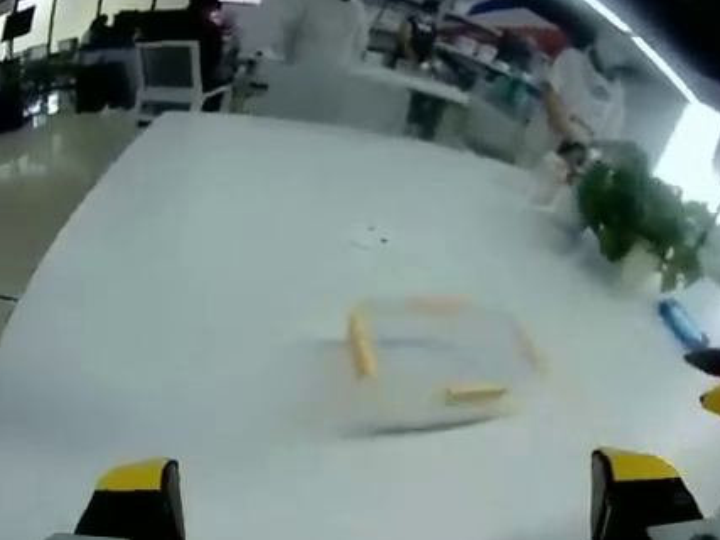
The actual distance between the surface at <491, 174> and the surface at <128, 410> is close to 107.3 cm.
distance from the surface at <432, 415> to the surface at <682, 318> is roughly 74.4 cm
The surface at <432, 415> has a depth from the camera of 31.6 cm.
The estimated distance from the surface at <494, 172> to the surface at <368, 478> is 101.7 cm.
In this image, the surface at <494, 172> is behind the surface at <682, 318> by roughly 46.3 cm.
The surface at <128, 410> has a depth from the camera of 24.5 cm.
